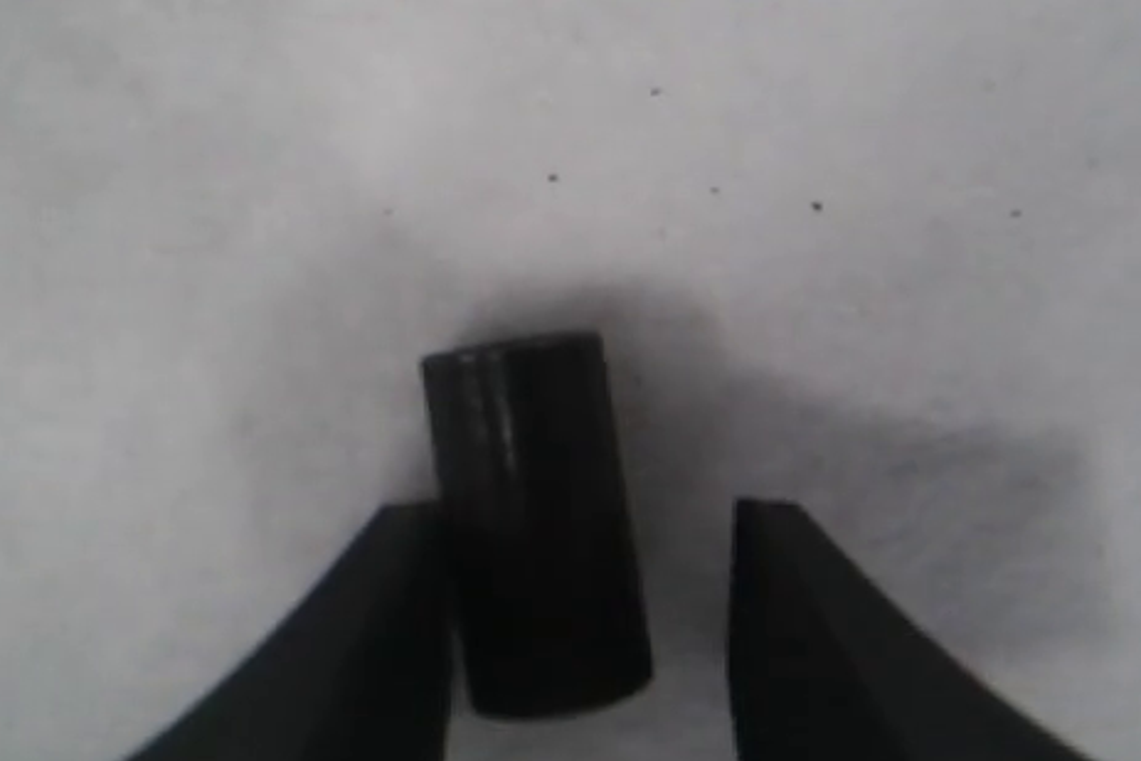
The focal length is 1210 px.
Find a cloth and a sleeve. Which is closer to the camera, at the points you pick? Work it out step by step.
Cloth: pixel (893, 28), depth ≈ 13.2 cm
Sleeve: pixel (535, 520), depth ≈ 10.9 cm
Depths: 10.9 < 13.2
Answer: sleeve
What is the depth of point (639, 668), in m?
0.113
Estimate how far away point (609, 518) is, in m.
0.113
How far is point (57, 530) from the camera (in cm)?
12.1
